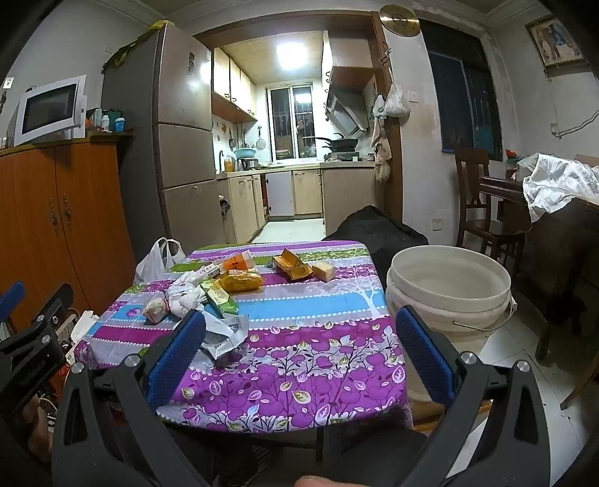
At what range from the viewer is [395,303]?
0.35 metres

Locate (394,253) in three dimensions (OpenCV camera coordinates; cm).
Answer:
(52.2, 4.0, 122.0)

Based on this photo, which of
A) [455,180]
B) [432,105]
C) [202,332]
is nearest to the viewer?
[202,332]

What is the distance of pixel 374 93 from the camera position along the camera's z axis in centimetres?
169.1

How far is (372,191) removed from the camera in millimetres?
1808

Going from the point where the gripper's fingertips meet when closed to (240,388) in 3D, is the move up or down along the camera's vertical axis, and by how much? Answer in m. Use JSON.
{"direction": "down", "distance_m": 0.137}

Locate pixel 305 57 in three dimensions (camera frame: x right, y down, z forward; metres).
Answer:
(0.048, -2.576, 2.327)

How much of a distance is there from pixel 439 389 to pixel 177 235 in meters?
1.26

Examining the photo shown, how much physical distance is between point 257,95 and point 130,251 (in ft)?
11.51

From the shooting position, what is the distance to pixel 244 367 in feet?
0.89

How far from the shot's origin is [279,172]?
3311 millimetres

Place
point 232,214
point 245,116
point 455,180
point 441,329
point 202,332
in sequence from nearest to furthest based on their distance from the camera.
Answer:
point 202,332 < point 441,329 < point 455,180 < point 232,214 < point 245,116

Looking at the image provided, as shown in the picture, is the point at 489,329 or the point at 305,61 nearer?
the point at 489,329

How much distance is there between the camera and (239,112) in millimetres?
2735

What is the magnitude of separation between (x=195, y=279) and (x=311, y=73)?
12.434 ft

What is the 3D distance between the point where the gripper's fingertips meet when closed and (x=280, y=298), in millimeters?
318

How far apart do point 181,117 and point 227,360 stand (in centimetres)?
130.1

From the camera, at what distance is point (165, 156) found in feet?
3.13

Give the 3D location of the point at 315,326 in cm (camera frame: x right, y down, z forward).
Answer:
(2.1, 12.6, 34.8)

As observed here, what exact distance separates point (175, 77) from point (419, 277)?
4.840 ft

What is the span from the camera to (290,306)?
40.6 centimetres

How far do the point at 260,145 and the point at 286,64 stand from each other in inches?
57.73

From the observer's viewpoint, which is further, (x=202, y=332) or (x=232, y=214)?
(x=232, y=214)

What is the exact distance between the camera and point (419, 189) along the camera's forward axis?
4.918ft

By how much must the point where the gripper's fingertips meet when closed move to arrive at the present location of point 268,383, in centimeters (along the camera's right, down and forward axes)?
(-4.2, 13.1, 11.6)

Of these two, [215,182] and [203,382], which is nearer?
[203,382]

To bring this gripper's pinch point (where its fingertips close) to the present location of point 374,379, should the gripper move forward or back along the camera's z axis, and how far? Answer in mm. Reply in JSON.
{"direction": "forward", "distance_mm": 107}
